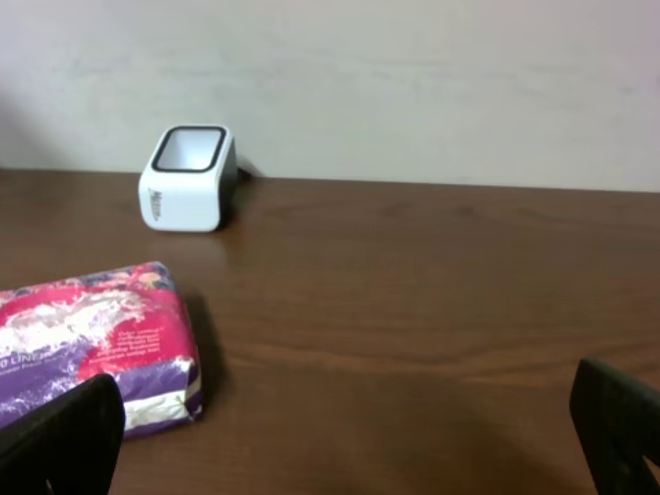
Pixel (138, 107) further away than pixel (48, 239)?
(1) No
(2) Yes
2
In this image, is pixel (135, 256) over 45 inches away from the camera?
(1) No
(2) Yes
1
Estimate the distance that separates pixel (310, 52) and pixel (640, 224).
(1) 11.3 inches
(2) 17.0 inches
2
